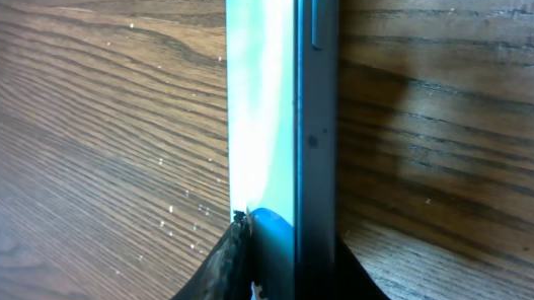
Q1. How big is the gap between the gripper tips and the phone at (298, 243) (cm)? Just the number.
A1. 2.6

